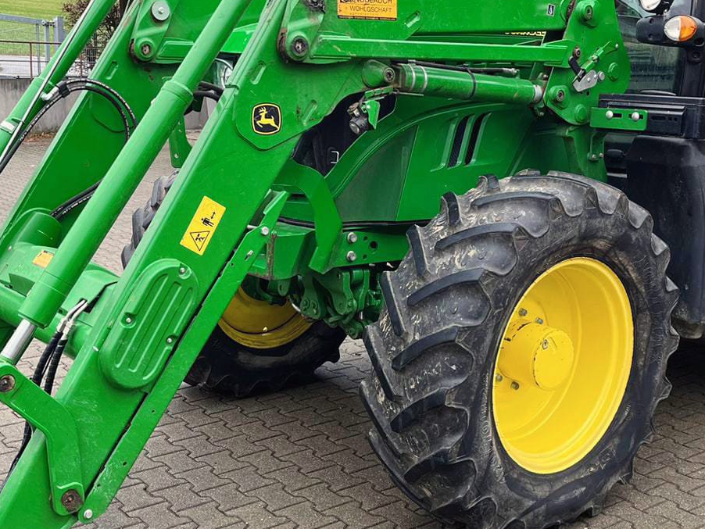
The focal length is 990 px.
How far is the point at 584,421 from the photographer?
3.42 m

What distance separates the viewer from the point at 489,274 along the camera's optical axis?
9.47 feet

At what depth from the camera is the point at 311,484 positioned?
3.66 metres

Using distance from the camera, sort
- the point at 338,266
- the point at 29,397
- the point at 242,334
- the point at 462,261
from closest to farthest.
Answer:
the point at 29,397 < the point at 462,261 < the point at 338,266 < the point at 242,334

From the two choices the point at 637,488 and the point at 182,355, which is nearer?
the point at 182,355

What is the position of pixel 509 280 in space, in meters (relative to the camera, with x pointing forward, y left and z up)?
(2.93, -0.47, -0.05)

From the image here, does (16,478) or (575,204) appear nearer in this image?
(16,478)

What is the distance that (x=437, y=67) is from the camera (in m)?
3.19

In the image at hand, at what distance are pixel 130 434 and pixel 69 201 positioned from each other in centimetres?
115

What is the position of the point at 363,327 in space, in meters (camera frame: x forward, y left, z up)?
(3.66, -0.04, -0.23)

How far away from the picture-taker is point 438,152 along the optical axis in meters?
3.52

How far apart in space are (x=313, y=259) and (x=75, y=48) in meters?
1.07

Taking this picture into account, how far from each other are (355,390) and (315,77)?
2129 millimetres

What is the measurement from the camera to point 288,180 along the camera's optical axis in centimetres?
317

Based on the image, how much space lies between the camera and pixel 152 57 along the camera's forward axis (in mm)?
3424

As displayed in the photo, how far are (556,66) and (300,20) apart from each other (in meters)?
1.10

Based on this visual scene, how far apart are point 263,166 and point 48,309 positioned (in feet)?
2.26

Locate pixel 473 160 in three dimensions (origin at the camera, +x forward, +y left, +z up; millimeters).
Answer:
(3600, -443, 381)

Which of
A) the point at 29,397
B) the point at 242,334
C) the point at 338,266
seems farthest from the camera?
the point at 242,334

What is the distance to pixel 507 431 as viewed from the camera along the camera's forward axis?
333 centimetres

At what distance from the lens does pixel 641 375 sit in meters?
3.38

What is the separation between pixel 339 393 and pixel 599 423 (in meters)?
1.52
